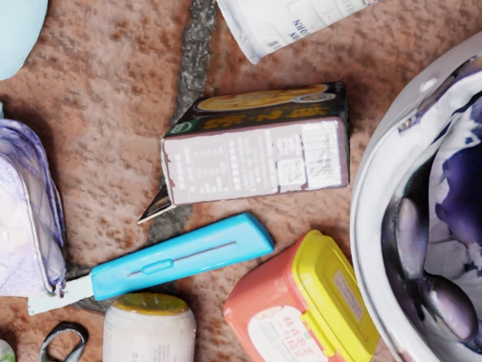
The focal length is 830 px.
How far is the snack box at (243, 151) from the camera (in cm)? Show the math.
Opposite edges: (139, 222), (344, 83)
True size ≈ 15.4 cm
Size in pixels = √((344 − 139)² + (222 − 83)²) = 248 px
Distance = focal length × true size ÷ size in pixels = 830 × 15.4 ÷ 248 = 51.5 cm
